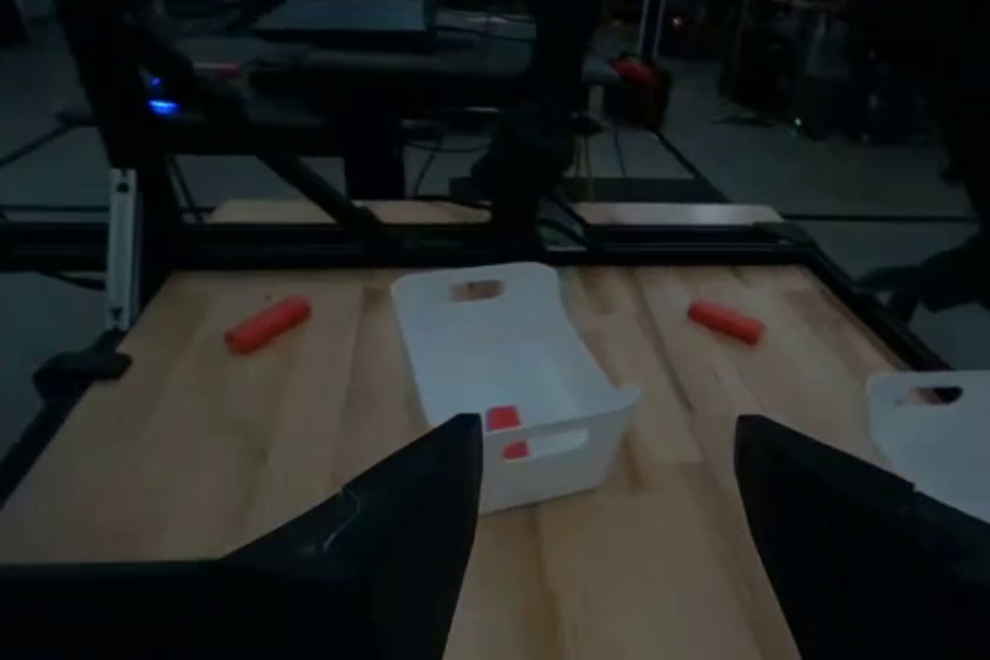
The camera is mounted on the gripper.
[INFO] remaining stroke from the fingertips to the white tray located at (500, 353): 39 cm
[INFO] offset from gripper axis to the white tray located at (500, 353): 6 cm left, 15 cm down
